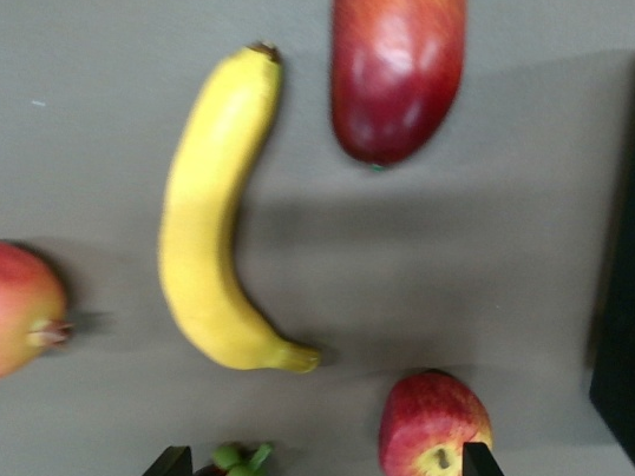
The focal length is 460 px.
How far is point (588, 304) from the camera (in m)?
0.293
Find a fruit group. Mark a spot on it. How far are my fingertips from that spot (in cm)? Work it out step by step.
Where the fingertips would meet: at (330, 454), depth: about 16.4 cm
Fruit group: at (398, 44), depth: about 19.5 cm
Forward = object depth - fingertip depth = 19.5 - 16.4 = 3.1 cm
Right of the fingertips: about 2.7 cm
Down from the fingertips: about -16.4 cm
Straight-line distance = sqrt(forward^2 + right^2 + down^2) = sqrt(3.1^2 + 2.7^2 + (-16.4)^2) = 16.9 cm
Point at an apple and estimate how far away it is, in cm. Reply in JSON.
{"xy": [432, 415], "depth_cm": 25.8}
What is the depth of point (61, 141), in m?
0.258
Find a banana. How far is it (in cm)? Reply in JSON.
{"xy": [233, 112], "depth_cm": 22.2}
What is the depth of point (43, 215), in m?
0.272
